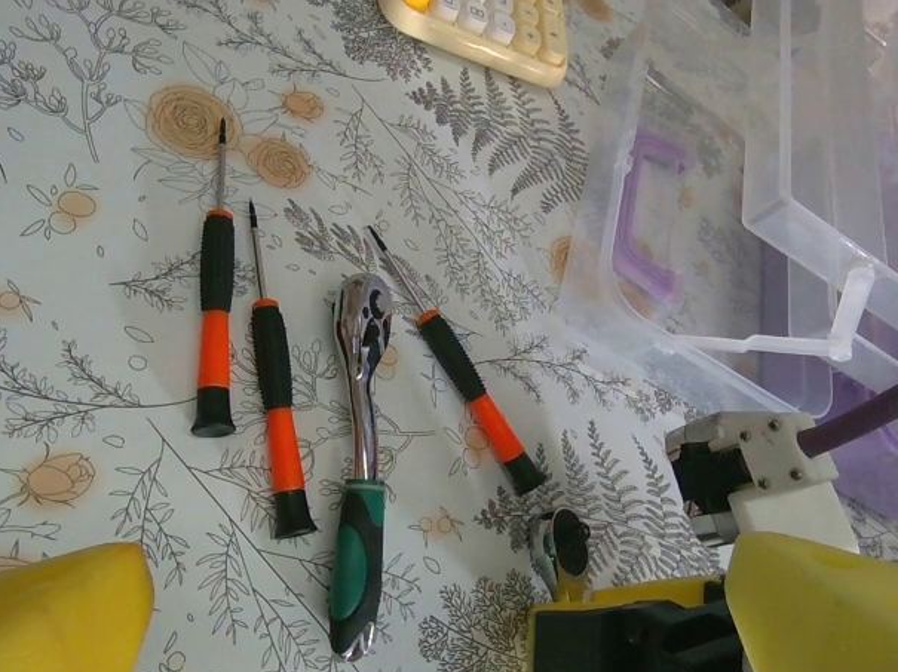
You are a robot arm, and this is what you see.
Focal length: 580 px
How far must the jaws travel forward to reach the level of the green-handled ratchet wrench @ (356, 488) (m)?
Around 0.107 meters forward.

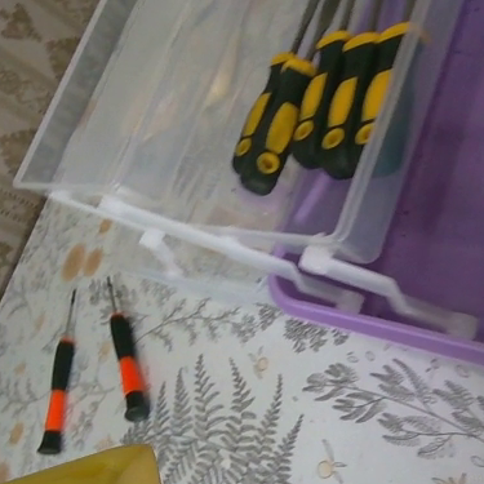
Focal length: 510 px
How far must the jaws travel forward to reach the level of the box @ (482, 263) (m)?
Around 0.136 meters forward.

